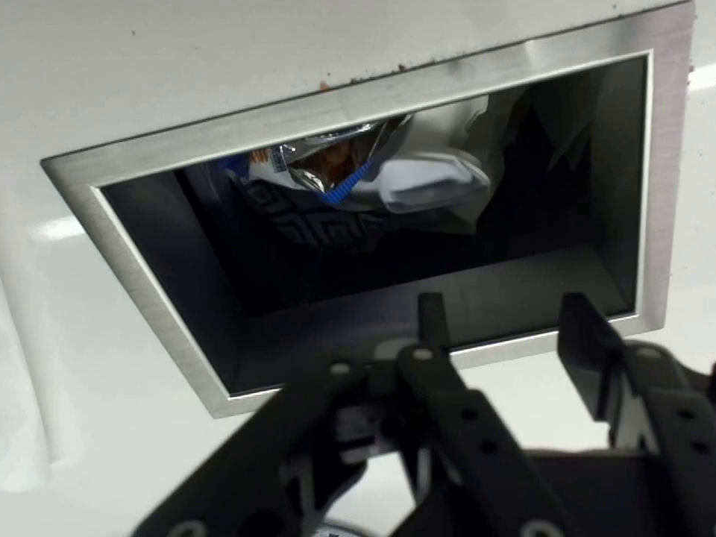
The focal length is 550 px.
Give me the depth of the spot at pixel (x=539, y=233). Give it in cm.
36.5 centimeters
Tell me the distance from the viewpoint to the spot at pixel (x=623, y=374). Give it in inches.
4.6 inches
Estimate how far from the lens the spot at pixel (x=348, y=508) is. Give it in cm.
48.1 centimeters
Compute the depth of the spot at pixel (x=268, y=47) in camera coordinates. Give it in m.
0.226 meters
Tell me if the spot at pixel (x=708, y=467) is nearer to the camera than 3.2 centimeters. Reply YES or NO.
NO
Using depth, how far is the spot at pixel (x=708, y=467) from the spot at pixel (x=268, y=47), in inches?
8.2 inches
